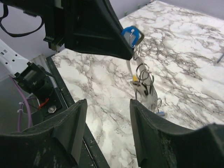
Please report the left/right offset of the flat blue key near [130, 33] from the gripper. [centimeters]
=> Right: 2.8 cm
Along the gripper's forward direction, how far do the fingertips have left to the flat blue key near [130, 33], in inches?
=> 2.9 in
